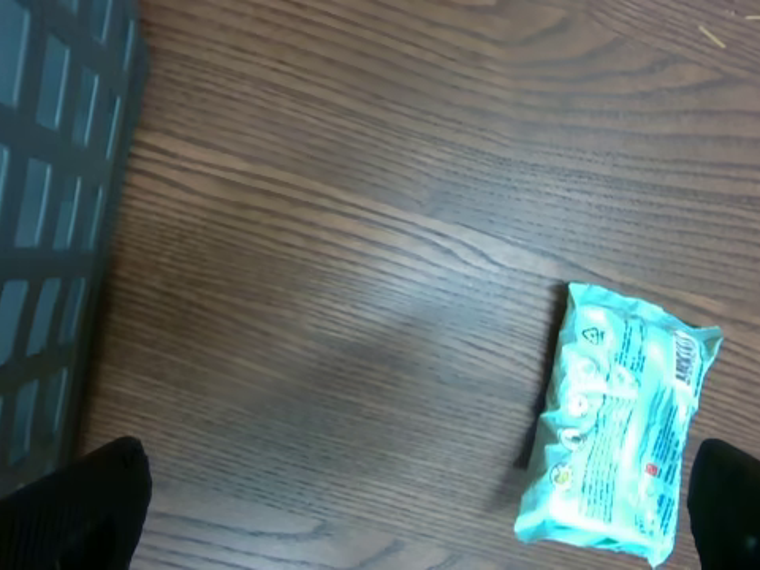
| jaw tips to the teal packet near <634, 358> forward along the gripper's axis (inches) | 5 |
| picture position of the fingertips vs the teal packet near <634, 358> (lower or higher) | lower |
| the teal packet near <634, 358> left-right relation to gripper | right |
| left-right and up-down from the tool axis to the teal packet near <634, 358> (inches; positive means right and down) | [4, 3] |
